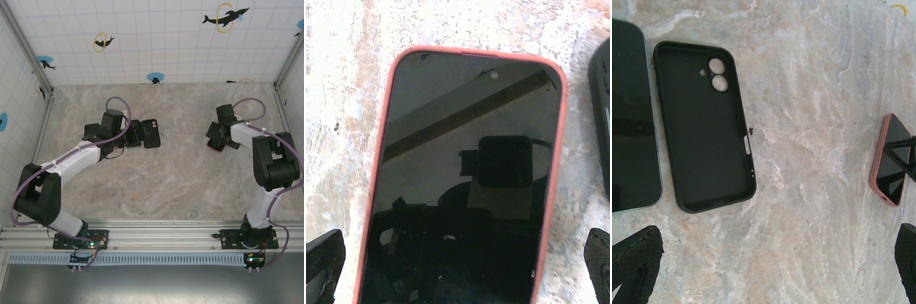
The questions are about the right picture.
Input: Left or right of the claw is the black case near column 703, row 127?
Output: left
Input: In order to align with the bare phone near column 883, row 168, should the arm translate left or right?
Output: right
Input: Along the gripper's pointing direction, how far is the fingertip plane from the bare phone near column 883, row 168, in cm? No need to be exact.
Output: about 25 centimetres
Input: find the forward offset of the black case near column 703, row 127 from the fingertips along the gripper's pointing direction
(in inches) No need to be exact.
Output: about 6 inches
